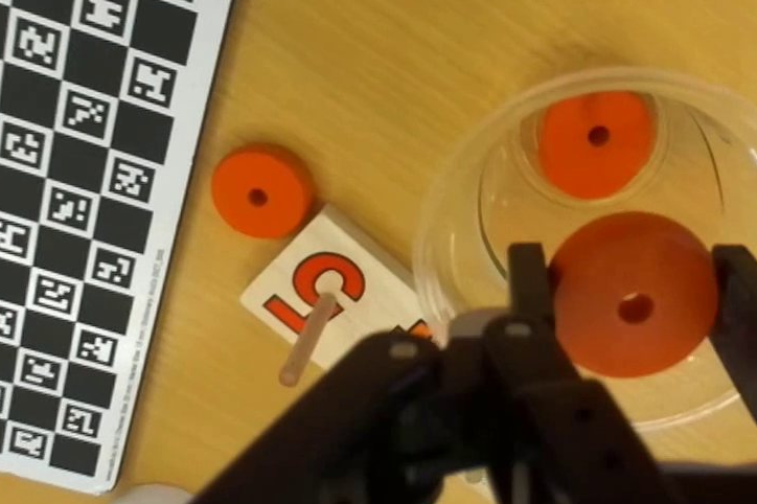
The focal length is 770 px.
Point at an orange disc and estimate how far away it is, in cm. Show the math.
Location: (262, 180)
Edge pixels: (212, 191), (314, 191)
Span in the image = 314 - 212 = 102 px
Actual span ≈ 3.8 cm
Distance = focal length × actual span / span in the image = 770 × 3.8 / 102 = 28.7 cm
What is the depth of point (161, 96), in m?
0.27
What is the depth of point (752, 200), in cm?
28.6
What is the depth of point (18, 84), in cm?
27.1
